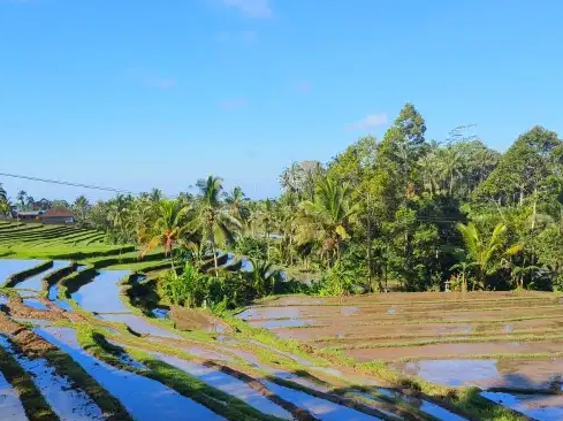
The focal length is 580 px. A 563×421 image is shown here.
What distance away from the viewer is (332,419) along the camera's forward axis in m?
10.5

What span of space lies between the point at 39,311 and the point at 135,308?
412 centimetres

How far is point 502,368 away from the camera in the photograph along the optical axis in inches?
574

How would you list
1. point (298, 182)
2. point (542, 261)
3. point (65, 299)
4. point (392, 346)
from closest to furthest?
1. point (392, 346)
2. point (65, 299)
3. point (542, 261)
4. point (298, 182)

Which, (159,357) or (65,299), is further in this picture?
(65,299)

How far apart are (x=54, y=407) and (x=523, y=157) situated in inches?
1443

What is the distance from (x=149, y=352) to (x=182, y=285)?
10146 millimetres

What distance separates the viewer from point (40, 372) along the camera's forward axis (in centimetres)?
1262

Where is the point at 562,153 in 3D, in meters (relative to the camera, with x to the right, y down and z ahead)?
(17.74, -3.55, 38.91)

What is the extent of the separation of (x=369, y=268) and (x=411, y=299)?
11.2ft

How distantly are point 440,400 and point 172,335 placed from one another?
938cm

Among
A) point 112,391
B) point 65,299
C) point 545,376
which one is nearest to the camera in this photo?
point 112,391

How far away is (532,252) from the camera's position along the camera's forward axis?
2983 cm

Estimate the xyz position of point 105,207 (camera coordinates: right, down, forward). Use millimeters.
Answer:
(-21091, -336, 67195)

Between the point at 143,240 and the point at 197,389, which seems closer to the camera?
the point at 197,389

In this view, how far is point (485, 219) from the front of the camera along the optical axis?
3005cm

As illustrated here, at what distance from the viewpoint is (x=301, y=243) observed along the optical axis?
3118 cm

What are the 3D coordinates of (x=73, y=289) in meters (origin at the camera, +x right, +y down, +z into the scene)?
(-10.48, 3.96, 27.92)

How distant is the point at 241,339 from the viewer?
1779cm

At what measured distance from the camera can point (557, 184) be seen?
33.7 m

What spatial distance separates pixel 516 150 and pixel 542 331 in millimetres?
24307

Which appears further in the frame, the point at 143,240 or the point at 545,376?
the point at 143,240

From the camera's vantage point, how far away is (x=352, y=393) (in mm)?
12145
